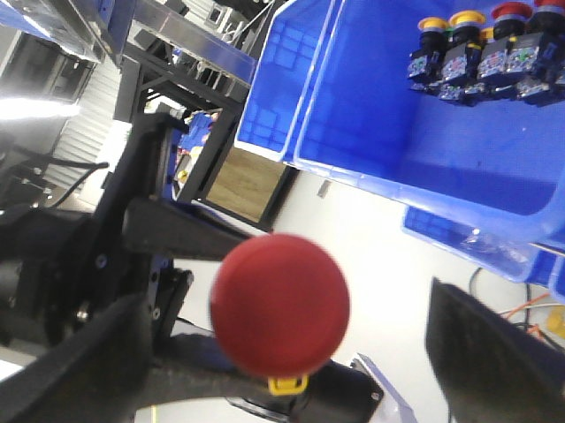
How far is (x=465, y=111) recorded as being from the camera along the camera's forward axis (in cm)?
54.4

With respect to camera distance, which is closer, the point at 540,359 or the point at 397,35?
the point at 540,359

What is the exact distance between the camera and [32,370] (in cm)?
7.9

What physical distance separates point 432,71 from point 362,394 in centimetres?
39.5

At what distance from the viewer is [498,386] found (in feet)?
0.273

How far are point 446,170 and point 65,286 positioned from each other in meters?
0.481

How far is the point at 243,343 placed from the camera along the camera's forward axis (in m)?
0.108

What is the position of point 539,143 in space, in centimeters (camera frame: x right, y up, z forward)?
(25.4, 6.7, 43.3)

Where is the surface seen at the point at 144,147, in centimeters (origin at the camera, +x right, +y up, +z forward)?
(-6.4, 3.0, 20.1)

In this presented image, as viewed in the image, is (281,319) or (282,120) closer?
(281,319)

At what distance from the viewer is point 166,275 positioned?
21.8 centimetres

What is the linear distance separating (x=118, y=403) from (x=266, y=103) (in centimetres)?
99.7

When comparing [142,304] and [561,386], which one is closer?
[561,386]

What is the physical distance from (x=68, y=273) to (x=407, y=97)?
0.559 meters

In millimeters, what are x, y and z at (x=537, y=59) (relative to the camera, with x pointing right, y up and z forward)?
(227, 136, 390)

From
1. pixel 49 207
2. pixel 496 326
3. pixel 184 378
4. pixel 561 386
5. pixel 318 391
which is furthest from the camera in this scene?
pixel 318 391

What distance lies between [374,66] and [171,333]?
0.510 metres

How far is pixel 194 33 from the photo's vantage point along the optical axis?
3.302 feet

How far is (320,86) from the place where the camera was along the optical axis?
1.931 feet

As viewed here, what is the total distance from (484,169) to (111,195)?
42.8 cm

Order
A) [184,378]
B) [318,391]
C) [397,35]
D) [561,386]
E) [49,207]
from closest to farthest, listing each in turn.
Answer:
[561,386] < [184,378] < [49,207] < [318,391] < [397,35]

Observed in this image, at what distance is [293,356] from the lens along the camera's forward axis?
0.107m

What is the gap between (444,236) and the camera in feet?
3.980
